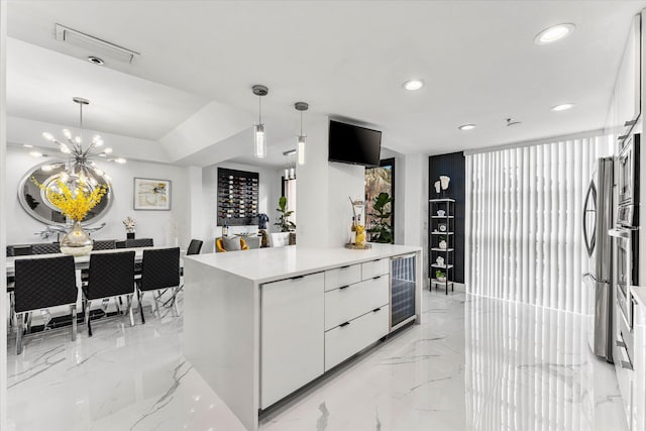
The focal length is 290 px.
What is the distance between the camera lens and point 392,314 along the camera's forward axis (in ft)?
9.72

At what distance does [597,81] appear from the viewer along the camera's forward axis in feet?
7.46

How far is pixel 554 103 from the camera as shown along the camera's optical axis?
272cm

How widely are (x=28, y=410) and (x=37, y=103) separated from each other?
3.75 meters

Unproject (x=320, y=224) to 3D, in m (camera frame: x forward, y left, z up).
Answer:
(3.20, 0.03, -0.10)

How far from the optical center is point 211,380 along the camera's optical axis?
2078mm

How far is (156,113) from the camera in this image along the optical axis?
4.11m

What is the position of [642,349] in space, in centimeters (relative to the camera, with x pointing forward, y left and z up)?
(117, -130, -55)

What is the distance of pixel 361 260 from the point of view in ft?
8.15

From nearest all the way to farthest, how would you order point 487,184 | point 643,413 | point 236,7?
point 643,413
point 236,7
point 487,184

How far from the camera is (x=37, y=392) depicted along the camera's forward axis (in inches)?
80.3

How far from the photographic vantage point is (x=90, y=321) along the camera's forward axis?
3277 millimetres

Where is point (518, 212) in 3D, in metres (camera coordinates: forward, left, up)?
(4.19, -2.85, 0.04)

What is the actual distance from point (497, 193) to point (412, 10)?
374 cm

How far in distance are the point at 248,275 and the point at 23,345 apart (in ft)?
9.00

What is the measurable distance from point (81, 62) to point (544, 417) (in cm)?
463

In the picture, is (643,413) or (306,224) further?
(306,224)

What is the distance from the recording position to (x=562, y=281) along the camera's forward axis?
3816mm

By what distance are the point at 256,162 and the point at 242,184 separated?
0.78 m

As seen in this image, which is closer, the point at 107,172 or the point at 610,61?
the point at 610,61

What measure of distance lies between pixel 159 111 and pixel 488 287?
5.56 meters

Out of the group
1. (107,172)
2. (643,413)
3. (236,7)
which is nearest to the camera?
(643,413)

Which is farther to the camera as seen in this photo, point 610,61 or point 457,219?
point 457,219
